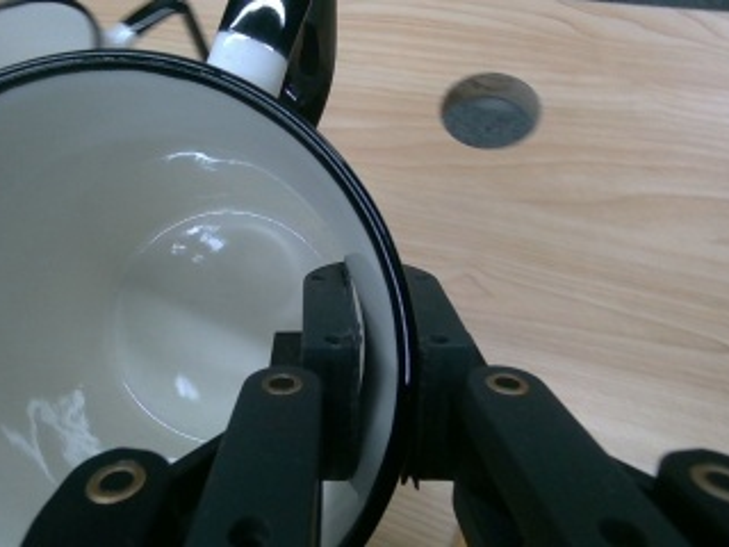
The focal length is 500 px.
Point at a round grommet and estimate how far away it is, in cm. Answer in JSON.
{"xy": [490, 110], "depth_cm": 25.6}
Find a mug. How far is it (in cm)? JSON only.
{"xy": [126, 297], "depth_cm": 13.7}
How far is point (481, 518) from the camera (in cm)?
6.8
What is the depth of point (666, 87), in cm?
24.0
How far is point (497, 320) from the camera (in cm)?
21.0
